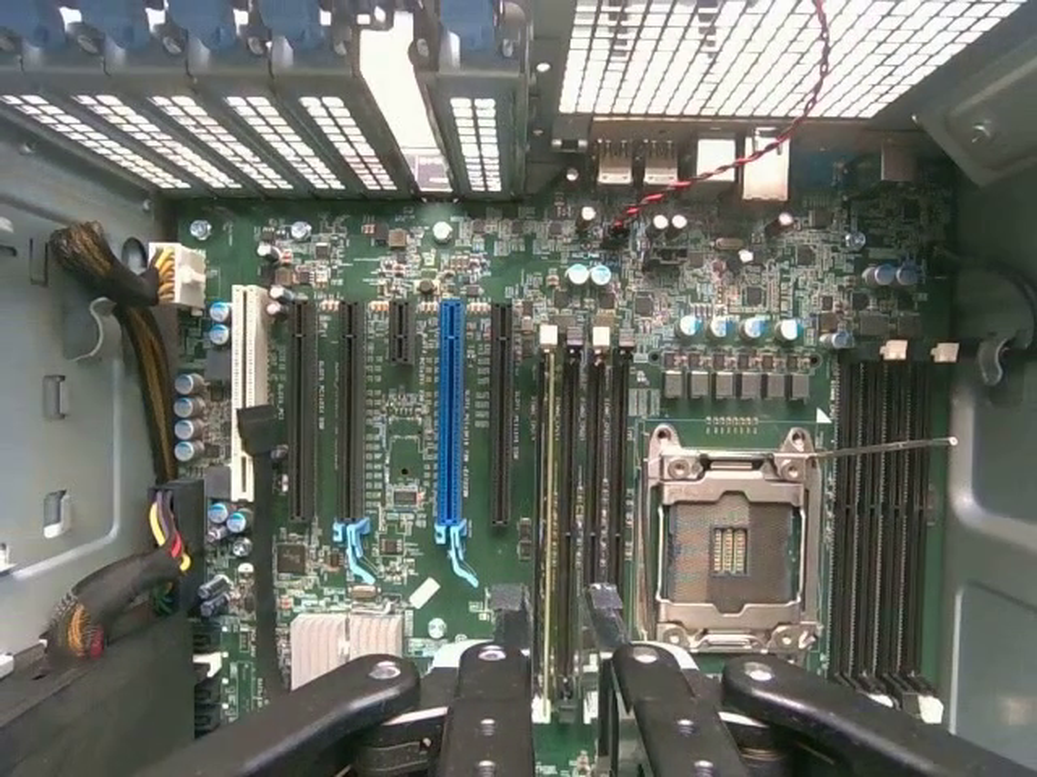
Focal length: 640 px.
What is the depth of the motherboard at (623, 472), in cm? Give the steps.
True span: about 30.3 cm
Endpoints: (208, 497), (936, 454)
Span in the image = sqrt((936 - 208)^2 + (497 - 454)^2) = 729 px
Distance = focal length * true span / span in the image = 640 * 30.3 / 729 = 26.6 cm
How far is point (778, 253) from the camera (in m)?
0.263
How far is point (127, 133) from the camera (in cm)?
19.5
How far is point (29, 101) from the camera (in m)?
0.171
